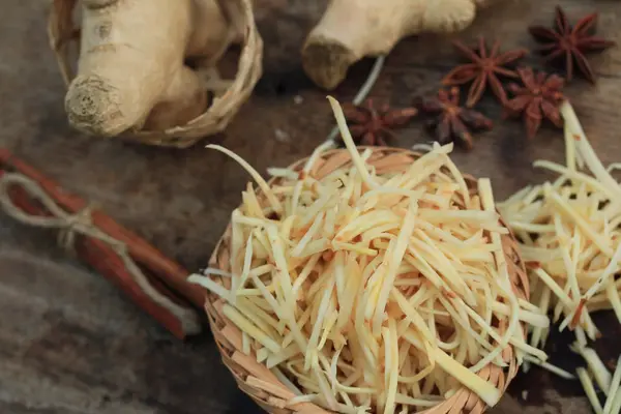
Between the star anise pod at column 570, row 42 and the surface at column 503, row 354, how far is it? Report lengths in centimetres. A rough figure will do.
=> 13cm.
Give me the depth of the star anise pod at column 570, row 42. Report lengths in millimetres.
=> 380mm.
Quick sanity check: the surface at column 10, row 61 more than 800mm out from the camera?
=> No.
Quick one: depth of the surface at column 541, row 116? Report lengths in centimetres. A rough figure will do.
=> 37cm.
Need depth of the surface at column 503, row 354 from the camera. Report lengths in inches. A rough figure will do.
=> 12in.
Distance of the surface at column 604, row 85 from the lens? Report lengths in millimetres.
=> 382mm.
